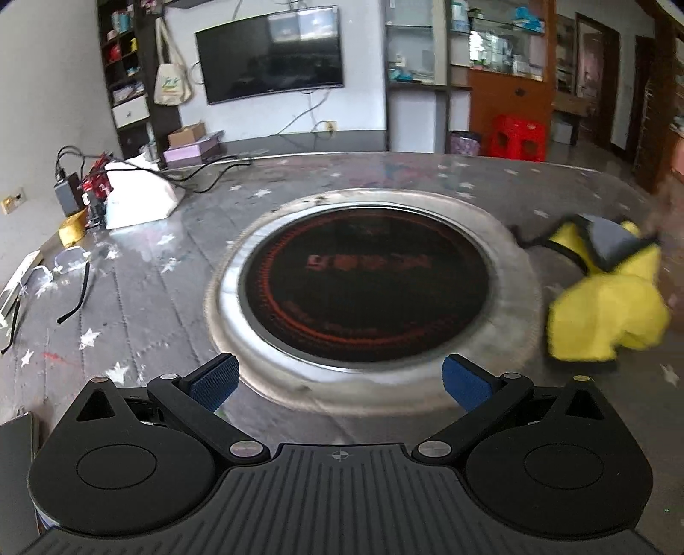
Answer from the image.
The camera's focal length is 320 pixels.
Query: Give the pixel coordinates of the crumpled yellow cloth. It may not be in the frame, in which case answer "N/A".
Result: (598, 308)
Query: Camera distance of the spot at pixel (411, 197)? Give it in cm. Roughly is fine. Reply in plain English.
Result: The distance between the lens and the spot at pixel (411, 197) is 41 cm.
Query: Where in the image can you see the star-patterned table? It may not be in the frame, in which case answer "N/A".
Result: (141, 299)
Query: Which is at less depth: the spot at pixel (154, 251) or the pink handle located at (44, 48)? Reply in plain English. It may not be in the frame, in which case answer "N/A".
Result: N/A
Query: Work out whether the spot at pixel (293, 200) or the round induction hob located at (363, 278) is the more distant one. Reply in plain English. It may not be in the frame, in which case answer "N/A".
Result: Of the spot at pixel (293, 200) and the round induction hob located at (363, 278), the one with the larger depth is the spot at pixel (293, 200).
